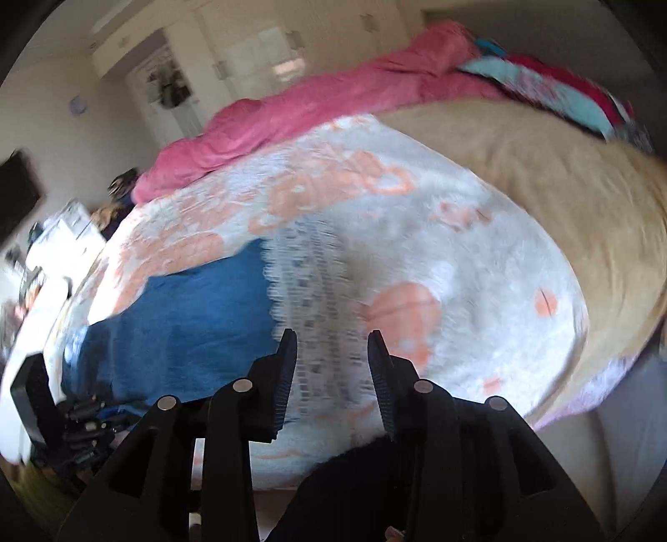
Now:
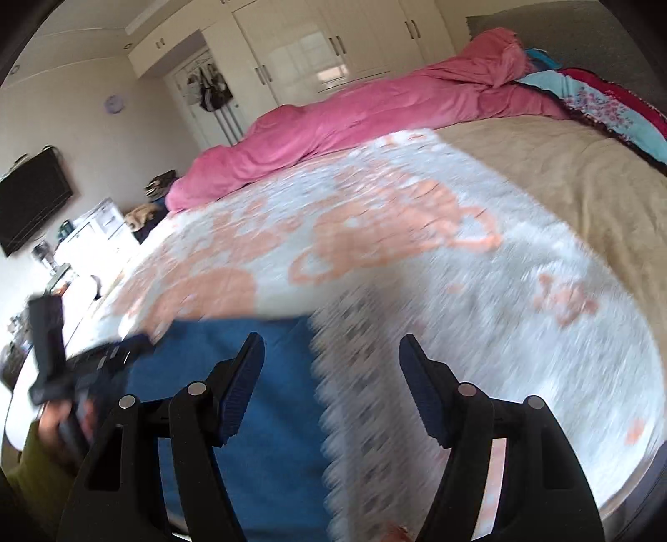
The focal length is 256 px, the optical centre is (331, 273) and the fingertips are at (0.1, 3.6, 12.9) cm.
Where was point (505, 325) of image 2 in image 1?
[408, 233]
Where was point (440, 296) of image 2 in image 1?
[360, 221]
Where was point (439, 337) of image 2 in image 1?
[356, 243]
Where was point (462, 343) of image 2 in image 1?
[374, 244]
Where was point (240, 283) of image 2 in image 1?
[209, 242]
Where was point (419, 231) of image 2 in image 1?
[349, 187]
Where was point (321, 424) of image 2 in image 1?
[272, 313]
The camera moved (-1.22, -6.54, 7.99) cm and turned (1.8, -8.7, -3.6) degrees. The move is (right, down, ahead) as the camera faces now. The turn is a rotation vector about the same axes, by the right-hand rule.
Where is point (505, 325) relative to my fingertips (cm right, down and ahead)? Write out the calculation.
Same point in image 1: (408, 233)
Lens distortion: too large to triangulate
Depth ≈ 15.3 cm
Right of the camera ≈ 12.7 cm
Down from the camera ≈ 3.8 cm
From the fingertips = (right, down, depth) - fingertips = (12.7, 3.8, 15.3) - (0.1, 3.6, 12.9) = (12.6, 0.2, 2.4) cm
Would closing now pinch that exact spot? no
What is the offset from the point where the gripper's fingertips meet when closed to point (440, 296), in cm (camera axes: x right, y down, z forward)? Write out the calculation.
Same point in image 1: (360, 221)
Lens distortion: small
Without the rotation = (360, 221) rotated by (-1.8, 8.7, 3.6) degrees = (403, 231)
Parallax in y = 231 - 296 = -65 px
Pixels from centre = 231 - 273 = -42 px
Depth = (focal length × move down - pixels from centre × move ahead) / parallax = (256 × (-6.54) - (-42) × 7.99) / (-65) = (-1674.24 - (-335.58)) / (-65) = -1338.66 / (-65) = 20.6 cm
Right of the camera ≈ 9.4 cm
Down from the camera ≈ 2.0 cm
From the fingertips = (right, down, depth) - fingertips = (9.4, 2.0, 20.6) - (0.1, 3.6, 12.9) = (9.3, -1.6, 7.7) cm
Would closing now pinch that exact spot? no
